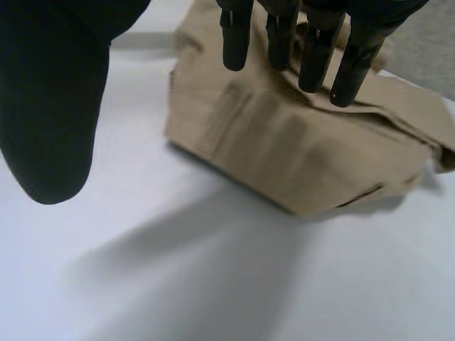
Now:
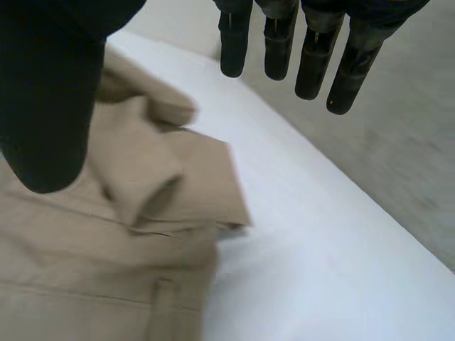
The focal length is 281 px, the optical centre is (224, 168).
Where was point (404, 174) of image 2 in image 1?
[423, 35]
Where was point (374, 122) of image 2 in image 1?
out of view
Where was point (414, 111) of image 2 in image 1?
out of view
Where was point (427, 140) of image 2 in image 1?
out of view
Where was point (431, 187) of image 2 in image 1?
out of view
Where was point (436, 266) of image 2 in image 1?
out of view
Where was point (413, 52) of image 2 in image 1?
out of view
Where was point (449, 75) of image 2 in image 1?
out of view
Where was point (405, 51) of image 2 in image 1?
out of view
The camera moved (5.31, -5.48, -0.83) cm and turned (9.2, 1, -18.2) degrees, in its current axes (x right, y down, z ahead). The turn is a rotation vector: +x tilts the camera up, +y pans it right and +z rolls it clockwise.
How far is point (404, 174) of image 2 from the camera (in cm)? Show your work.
Match in image 1: (423, 35)
Lens distortion: small
Without the rotation = (423, 35) rotated by (-9.2, -1, 18.2) degrees = (431, 150)
Parallax in x = 431 - 404 = 27 px
Pixels from centre = 431 - 224 = 207 px
Depth = (focal length · move right - pixels from centre · move ahead) / parallax = (281 · 5.31 - 207 · (-0.83)) / 27 = (1492.11 - (-171.81)) / 27 = 1663.92 / 27 = 61.6 cm
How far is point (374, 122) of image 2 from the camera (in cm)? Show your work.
Match in image 1: out of view, so can't triangulate
Estimated depth ≈ 66.1 cm
